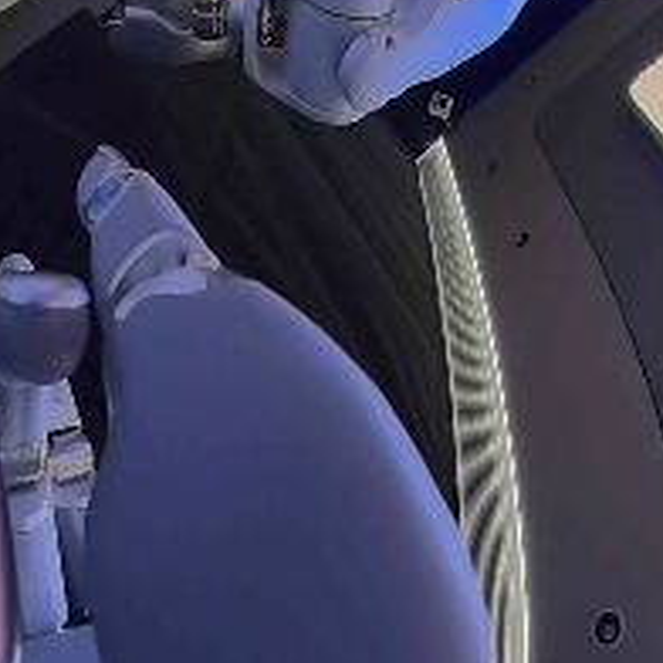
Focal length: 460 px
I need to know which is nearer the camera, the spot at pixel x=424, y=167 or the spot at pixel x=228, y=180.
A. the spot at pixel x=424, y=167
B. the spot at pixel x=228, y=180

B. the spot at pixel x=228, y=180

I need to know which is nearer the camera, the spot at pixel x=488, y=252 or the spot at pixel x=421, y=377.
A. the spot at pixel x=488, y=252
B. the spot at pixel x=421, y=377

B. the spot at pixel x=421, y=377

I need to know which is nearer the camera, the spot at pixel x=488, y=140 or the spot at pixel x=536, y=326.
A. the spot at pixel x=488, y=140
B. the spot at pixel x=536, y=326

B. the spot at pixel x=536, y=326

